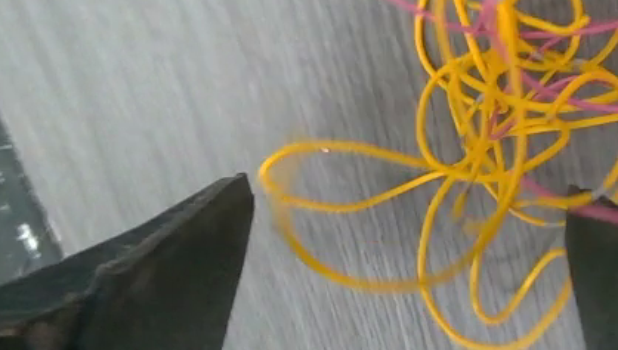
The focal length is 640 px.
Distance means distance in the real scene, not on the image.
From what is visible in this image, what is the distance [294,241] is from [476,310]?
0.06 metres

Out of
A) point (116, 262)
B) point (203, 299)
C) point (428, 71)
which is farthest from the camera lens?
point (428, 71)

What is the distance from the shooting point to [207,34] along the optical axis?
190 mm

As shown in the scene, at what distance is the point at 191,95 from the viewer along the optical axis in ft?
0.66

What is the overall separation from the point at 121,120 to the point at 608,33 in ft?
0.49

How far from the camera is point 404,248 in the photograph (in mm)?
200

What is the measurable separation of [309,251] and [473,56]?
84 millimetres

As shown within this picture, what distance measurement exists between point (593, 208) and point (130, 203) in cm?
15.5

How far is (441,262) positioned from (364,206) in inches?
1.17

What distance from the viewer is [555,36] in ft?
0.51

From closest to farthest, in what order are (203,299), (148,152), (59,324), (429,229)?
(59,324), (203,299), (429,229), (148,152)

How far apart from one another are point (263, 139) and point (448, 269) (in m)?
0.07

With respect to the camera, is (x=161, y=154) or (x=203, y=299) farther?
(x=161, y=154)

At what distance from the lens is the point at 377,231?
0.657 feet

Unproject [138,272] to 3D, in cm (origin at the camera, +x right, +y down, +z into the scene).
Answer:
(-2.4, 1.4, 9.8)

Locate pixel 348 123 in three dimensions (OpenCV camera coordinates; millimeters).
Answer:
(12, -15, 188)

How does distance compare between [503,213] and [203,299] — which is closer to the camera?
[203,299]

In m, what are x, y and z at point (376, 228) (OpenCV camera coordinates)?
(0.021, 0.016, 0.200)

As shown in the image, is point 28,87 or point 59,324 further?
point 28,87

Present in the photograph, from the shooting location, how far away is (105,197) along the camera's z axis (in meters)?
0.23

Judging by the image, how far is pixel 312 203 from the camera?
0.668 feet

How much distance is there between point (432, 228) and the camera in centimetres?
19.4

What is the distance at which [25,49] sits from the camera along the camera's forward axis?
212mm
